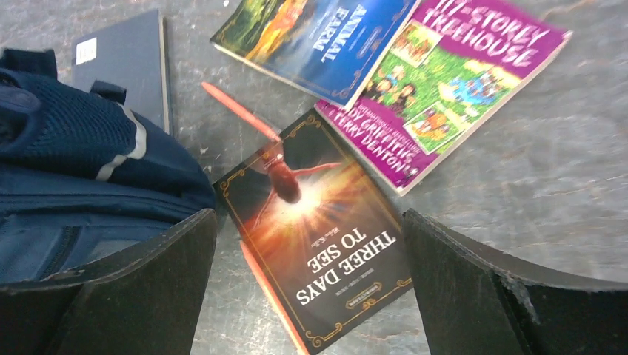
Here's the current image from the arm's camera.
[INFO] camera range to the red pen at (240, 111): 37.2 centimetres
[INFO] foreground pick, the dark blue notebook at (127, 60) vs the bag at (81, 170): the bag
[INFO] the point at (224, 276) depth beyond the point at (576, 339): 30.2 centimetres
[INFO] the point at (209, 216) depth estimate: 13.9 centimetres
[INFO] closest between the point at (589, 53) and the point at (111, 216): the point at (111, 216)
